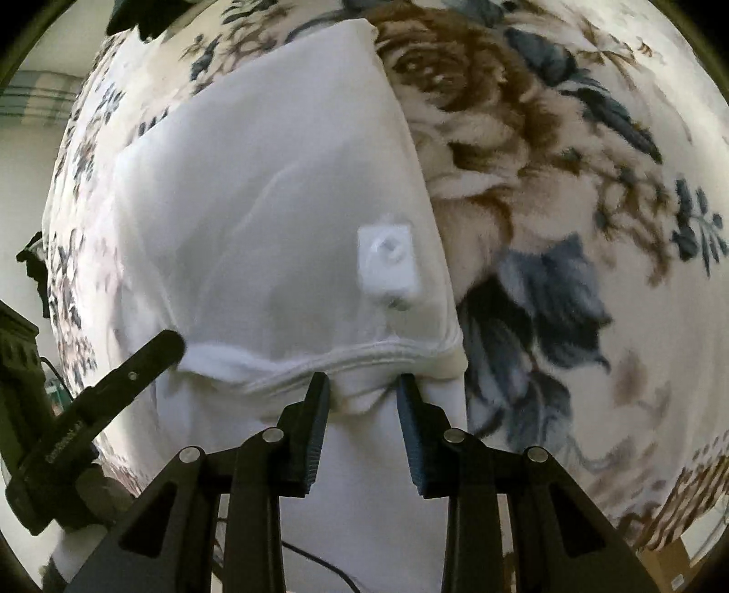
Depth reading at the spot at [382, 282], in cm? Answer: 10.5 cm.
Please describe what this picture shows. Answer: A black two-fingered gripper is over a piece of white cloth lying on a cream fabric with brown and blue-grey flowers.
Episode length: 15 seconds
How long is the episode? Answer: 15 seconds
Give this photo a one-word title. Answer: Laundry
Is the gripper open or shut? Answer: Open
